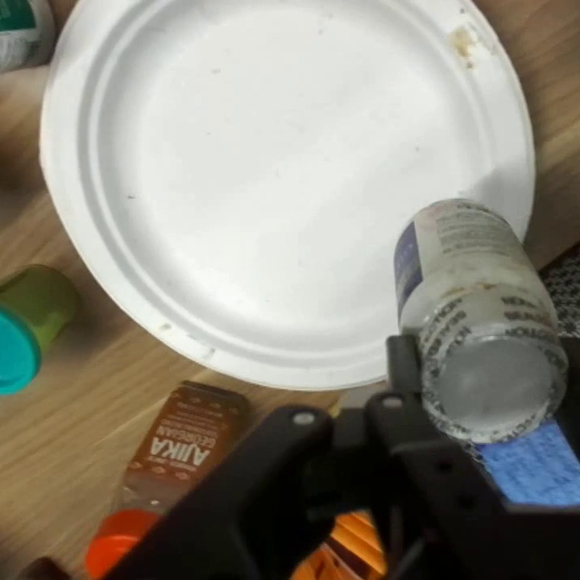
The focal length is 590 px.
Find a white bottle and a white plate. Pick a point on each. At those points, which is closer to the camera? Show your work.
White bottle: at (477, 258), depth ≈ 16.5 cm
White plate: at (263, 162), depth ≈ 27.9 cm
Depths: 16.5 < 27.9
Closer to the camera: white bottle
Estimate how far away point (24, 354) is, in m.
0.277
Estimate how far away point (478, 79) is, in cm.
23.9
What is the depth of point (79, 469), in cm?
38.6
